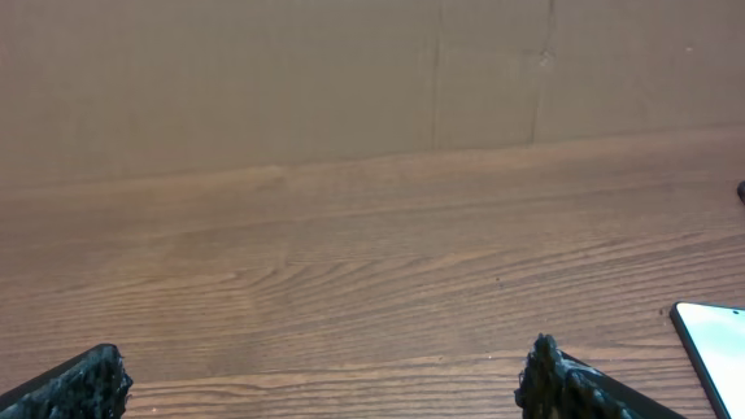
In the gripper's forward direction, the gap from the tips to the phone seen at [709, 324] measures 0.157 m.
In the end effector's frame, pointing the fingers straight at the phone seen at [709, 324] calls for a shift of 0.263 m to the right and 0.121 m down.
